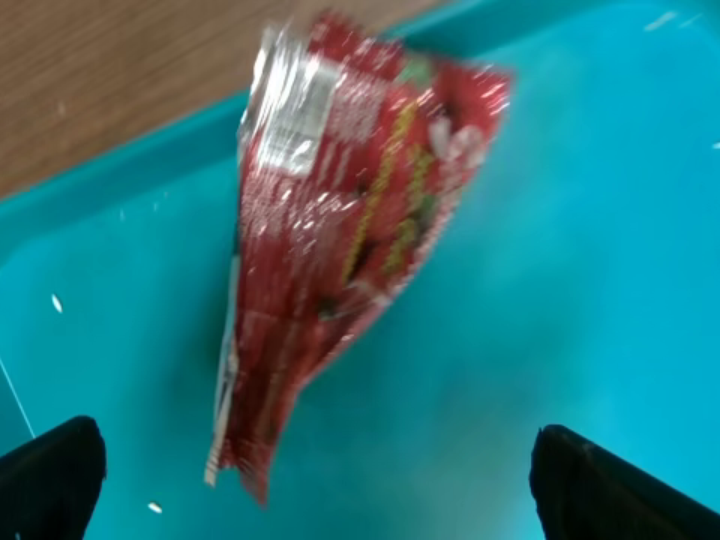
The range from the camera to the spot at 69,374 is 18.1 cm.
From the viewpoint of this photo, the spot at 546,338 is 16.7 cm away.
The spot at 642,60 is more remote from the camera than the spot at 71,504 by 7.4 cm.
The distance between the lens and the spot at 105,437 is 18.3 cm.
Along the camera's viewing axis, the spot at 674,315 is 16.4 cm out.
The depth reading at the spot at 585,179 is 16.0 cm.
